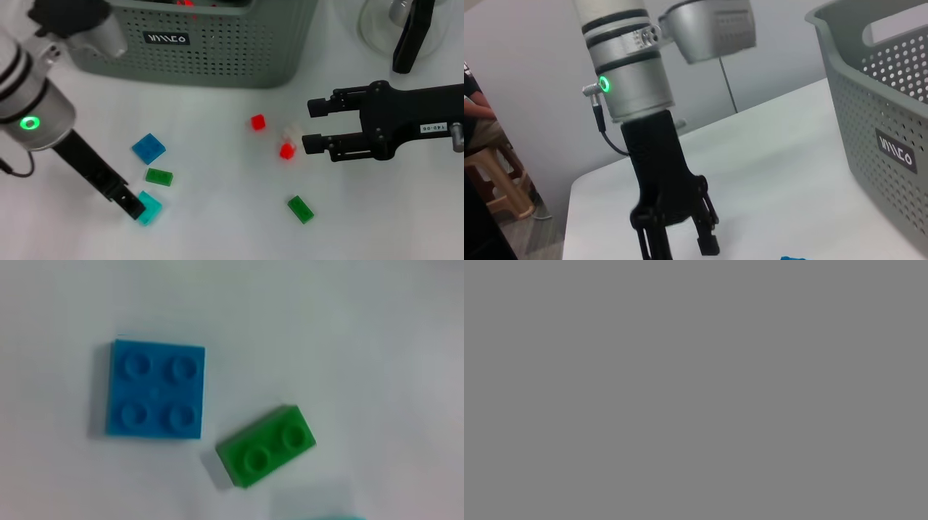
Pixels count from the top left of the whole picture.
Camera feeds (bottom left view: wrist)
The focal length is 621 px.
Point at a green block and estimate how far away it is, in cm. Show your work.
Location: (266, 446)
Edge pixels: (226, 469), (305, 421)
Apparent size = √((305 − 226)² + (469 − 421)²) = 92 px
True size ≈ 3.2 cm
Distance from the camera = focal length × true size / apparent size = 621 × 3.2 / 92 = 21.6 cm
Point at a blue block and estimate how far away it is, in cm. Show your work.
Location: (155, 387)
Edge pixels: (152, 439), (160, 343)
Apparent size = √((160 − 152)² + (439 − 343)²) = 96 px
True size ≈ 3.2 cm
Distance from the camera = focal length × true size / apparent size = 621 × 3.2 / 96 = 20.7 cm
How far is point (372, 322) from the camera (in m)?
0.24
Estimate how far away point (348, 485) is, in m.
0.23
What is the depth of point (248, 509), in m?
0.22
